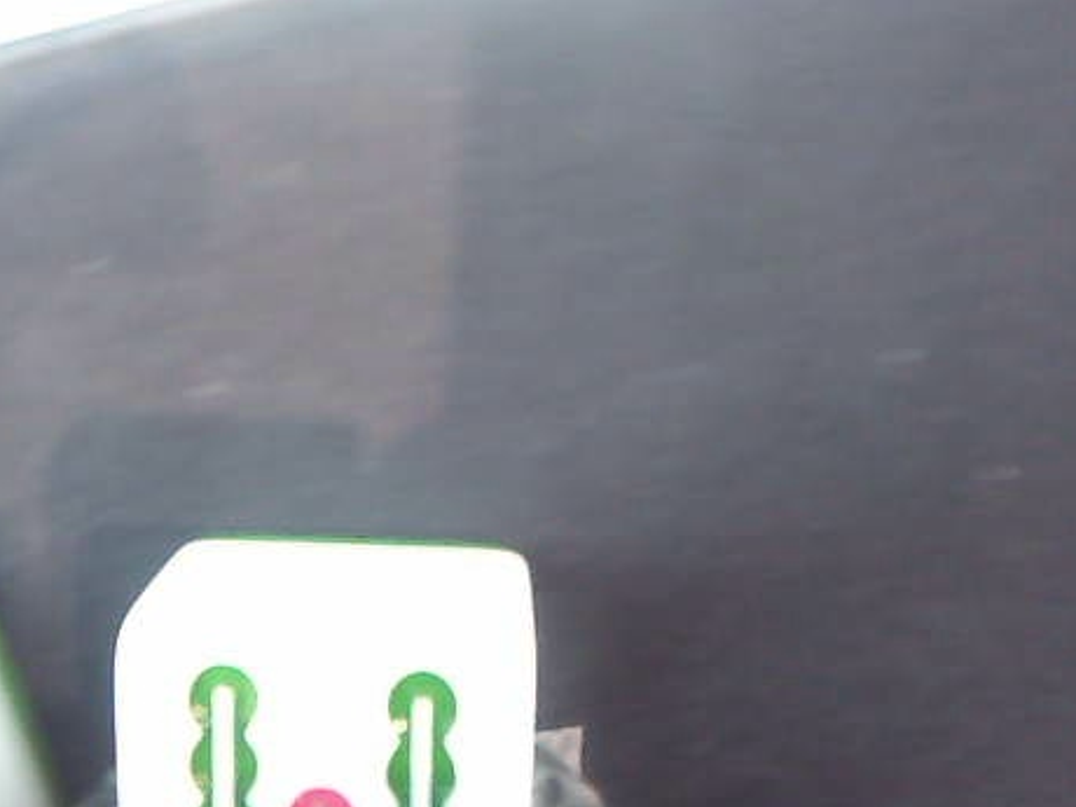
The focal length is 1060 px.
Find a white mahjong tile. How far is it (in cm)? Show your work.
Pixel: (323, 700)
Edge pixels: (118, 734), (532, 734)
Apparent size = 532 − 118 = 414 px
Physical size ≈ 3.1 cm
Depth = focal length × physical size ÷ apparent size = 1060 × 3.1 ÷ 414 = 7.9 cm
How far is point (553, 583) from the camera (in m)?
0.10
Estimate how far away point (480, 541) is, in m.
0.10
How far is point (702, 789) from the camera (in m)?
0.10
